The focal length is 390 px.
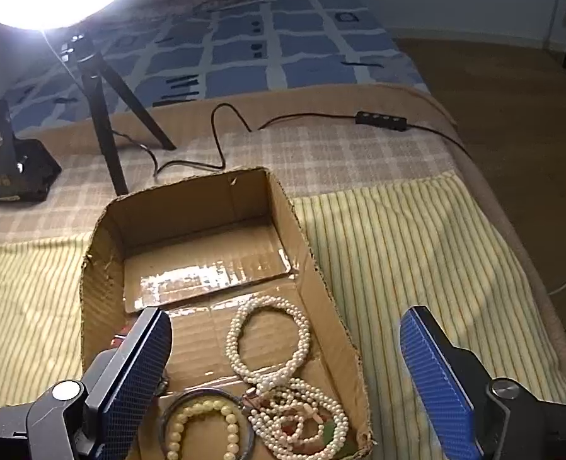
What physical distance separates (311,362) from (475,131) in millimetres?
1042

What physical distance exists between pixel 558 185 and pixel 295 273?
0.935 meters

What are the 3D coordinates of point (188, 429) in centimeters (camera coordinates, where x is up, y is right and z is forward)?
(-14.7, -6.9, 25.3)

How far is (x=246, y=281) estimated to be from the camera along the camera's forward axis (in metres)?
0.339

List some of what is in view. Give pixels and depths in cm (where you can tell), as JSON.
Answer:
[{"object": "dark bangle", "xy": [198, 394]}, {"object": "open cardboard box", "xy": [99, 270], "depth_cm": 30.8}, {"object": "white pearl necklace", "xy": [294, 434]}]

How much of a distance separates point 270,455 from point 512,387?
21.2 cm

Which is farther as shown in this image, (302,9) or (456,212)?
(302,9)

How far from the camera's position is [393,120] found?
49.0 centimetres

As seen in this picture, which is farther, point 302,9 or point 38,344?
point 302,9

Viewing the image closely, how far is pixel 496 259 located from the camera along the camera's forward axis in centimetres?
32.7

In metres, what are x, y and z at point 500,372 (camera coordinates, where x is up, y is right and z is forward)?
(-0.117, 0.174, 0.263)

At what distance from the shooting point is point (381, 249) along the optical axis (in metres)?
0.354

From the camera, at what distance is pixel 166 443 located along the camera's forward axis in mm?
245

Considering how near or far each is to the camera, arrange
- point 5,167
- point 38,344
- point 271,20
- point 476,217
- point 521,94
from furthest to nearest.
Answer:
point 521,94 → point 271,20 → point 5,167 → point 476,217 → point 38,344

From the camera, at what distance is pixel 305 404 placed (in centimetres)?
25.2

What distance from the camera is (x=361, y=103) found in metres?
0.541

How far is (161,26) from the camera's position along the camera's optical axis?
0.935 meters

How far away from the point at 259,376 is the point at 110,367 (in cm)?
20.0
